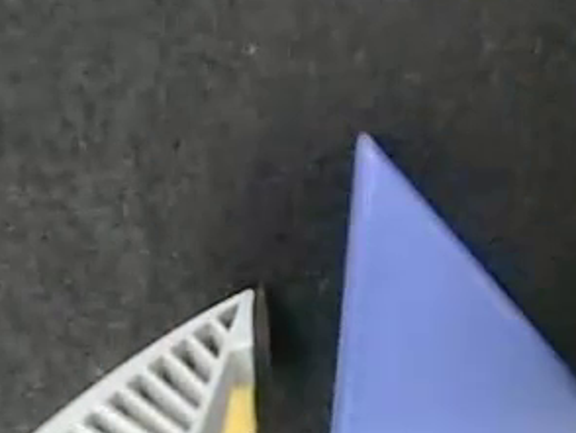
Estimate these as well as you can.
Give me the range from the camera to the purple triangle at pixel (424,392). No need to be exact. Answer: The estimated depth of the purple triangle at pixel (424,392) from the camera is 0.11 metres.
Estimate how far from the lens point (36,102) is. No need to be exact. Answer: Relative to the camera, point (36,102) sits at a depth of 0.10 metres.
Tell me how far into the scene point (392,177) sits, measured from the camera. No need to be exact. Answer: The z-distance from the camera to point (392,177) is 0.11 metres.
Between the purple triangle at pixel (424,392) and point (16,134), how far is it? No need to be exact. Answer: The segment joining point (16,134) and the purple triangle at pixel (424,392) has a length of 0.06 metres.
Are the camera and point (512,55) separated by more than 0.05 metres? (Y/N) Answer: Y
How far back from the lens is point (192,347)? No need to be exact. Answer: Point (192,347) sits 0.11 metres from the camera.
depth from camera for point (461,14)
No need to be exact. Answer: Point (461,14) appears at a camera distance of 0.10 metres.
